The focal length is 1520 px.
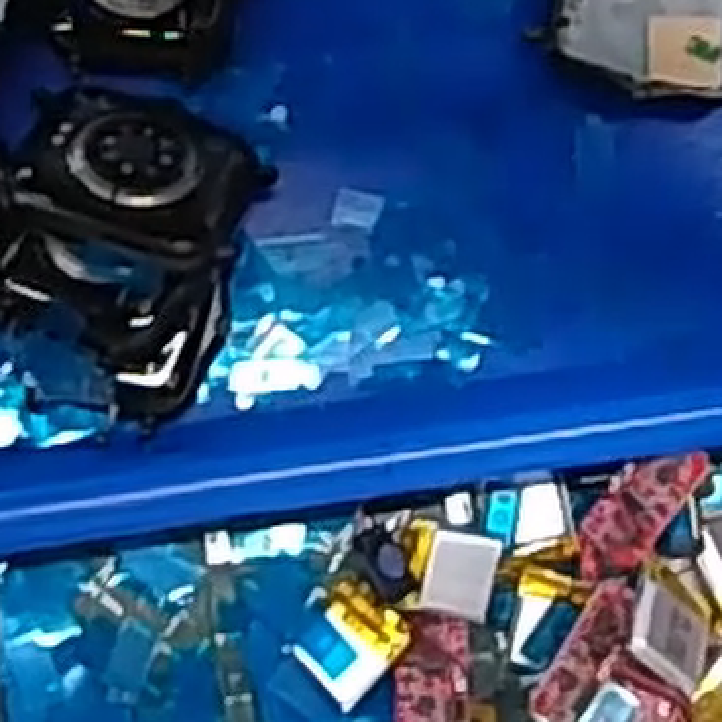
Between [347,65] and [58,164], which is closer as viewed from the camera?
[58,164]

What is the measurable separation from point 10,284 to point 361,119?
0.078 meters

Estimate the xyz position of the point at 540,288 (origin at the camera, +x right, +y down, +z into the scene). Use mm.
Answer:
(37, -15, 312)

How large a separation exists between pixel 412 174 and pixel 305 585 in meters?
0.087

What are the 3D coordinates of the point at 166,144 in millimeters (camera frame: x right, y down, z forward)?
(-37, -40, 290)

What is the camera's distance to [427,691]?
30.1 centimetres

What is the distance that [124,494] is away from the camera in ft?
0.966

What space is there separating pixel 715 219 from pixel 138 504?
131mm

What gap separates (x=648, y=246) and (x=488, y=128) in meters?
0.041

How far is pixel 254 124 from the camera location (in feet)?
1.009

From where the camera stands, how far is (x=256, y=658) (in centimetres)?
30.9

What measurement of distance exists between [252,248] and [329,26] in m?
0.048

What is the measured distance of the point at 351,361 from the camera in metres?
0.307

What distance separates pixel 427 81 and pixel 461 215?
0.028m

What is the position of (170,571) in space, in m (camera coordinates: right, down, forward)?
(-0.039, 0.043, 0.309)

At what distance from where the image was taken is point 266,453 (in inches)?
11.88

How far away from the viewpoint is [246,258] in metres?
0.307

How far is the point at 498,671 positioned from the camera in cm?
30.8

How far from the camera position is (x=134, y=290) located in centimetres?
28.3
